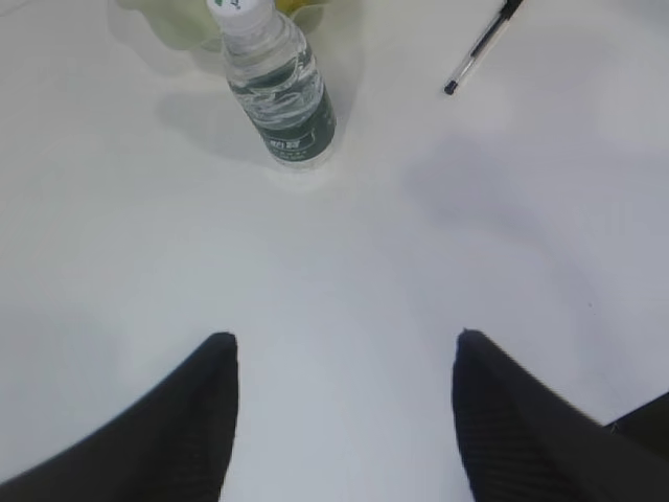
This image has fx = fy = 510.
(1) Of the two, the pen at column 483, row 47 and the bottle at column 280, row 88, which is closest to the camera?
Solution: bottle
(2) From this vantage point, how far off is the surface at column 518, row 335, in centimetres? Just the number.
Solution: 36.9
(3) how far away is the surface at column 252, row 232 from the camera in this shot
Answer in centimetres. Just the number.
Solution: 41.9
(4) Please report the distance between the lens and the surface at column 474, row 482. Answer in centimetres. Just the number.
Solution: 10.6
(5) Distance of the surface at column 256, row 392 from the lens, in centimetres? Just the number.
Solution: 38.5
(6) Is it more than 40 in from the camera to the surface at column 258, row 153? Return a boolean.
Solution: false
